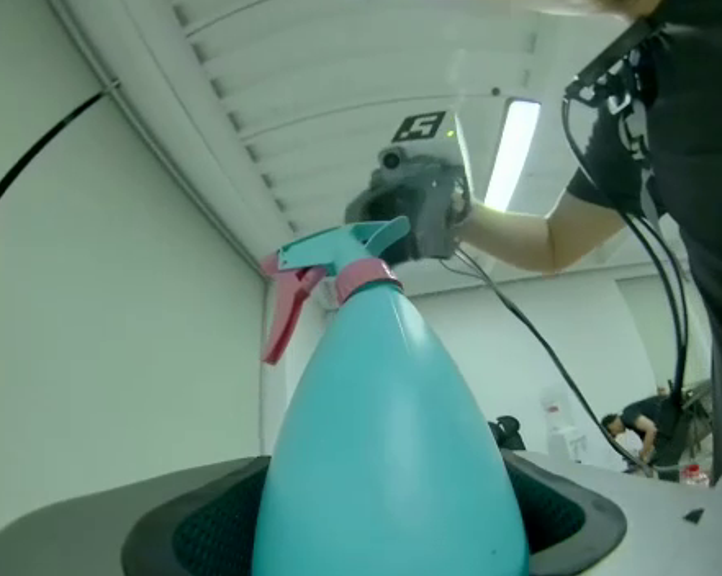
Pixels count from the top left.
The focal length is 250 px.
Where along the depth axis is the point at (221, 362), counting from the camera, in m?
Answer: Close to 1.396 m.
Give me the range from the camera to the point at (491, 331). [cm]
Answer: 253.2 cm or so.
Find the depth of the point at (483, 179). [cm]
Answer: Maybe 189.6 cm.
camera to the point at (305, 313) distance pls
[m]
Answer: That's 2.482 m.
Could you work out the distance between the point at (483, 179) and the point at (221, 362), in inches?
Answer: They're about 93.2 in apart.
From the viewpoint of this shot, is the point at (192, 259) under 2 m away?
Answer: yep
